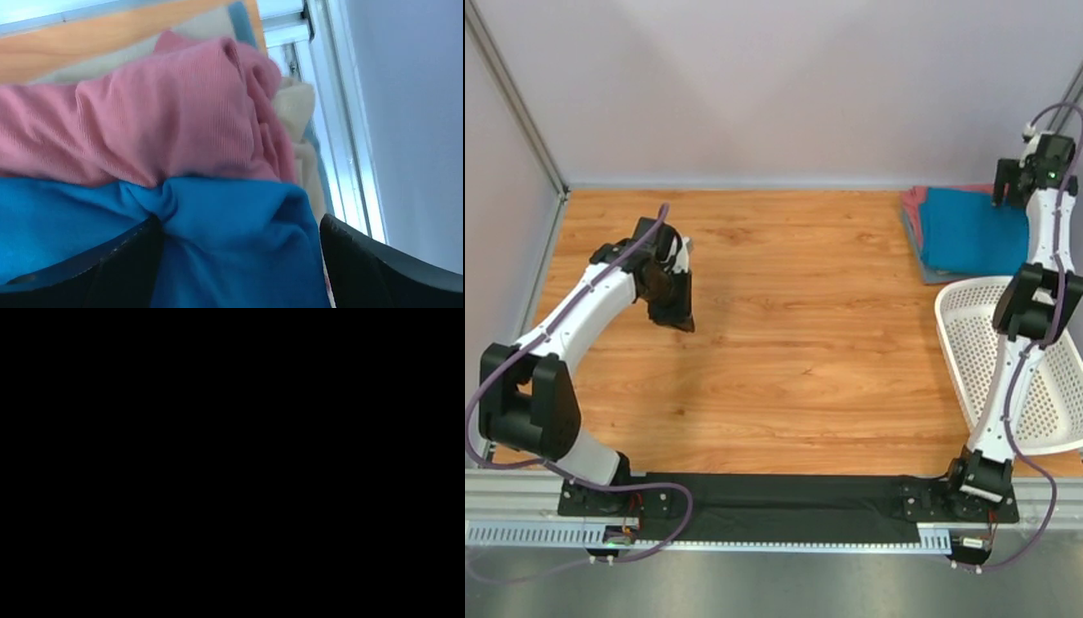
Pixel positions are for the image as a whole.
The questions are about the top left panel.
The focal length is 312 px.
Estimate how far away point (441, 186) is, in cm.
17.4
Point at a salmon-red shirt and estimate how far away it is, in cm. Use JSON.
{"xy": [151, 127], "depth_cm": 10.7}
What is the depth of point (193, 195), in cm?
11.2
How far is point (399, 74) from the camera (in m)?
0.189
